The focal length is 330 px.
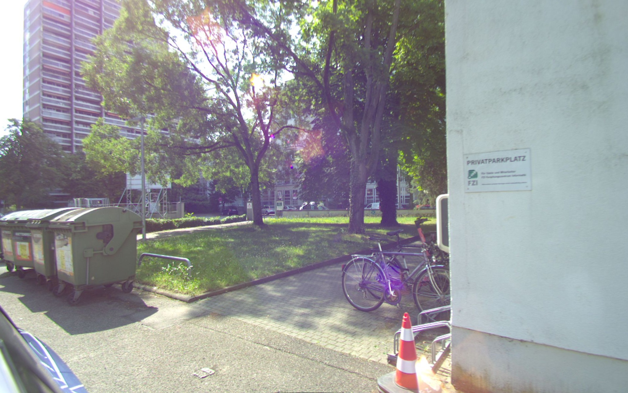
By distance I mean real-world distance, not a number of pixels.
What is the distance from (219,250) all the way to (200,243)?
1.58 m

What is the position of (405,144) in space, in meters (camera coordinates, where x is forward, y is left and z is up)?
(14.70, -4.33, 2.23)

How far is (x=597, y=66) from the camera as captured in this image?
201cm

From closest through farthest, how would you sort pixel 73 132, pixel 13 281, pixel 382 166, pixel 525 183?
pixel 13 281 < pixel 382 166 < pixel 525 183 < pixel 73 132

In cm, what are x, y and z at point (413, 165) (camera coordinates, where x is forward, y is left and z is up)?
(1793, -572, 160)

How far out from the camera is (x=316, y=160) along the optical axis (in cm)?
2032

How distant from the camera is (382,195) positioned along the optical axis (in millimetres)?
11637

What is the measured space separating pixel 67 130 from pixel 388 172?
279 ft

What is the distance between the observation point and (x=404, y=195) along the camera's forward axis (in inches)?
707

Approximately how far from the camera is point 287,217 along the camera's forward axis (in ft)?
92.9

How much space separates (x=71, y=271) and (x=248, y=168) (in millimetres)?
16295

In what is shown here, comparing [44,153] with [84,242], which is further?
[44,153]

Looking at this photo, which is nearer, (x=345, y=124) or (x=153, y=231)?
(x=153, y=231)

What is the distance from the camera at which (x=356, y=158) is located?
63.4 ft

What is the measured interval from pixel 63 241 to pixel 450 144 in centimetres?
1812

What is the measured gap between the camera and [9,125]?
3895 cm

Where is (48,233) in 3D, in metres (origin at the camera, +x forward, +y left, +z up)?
(5.17, 4.13, -0.59)

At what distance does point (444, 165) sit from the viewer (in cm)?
2342

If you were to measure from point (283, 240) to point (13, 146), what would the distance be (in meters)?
43.5

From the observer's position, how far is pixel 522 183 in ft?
48.9

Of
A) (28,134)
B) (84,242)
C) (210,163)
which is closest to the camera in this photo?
(84,242)

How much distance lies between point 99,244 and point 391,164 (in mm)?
9847

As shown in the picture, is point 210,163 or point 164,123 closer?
point 164,123
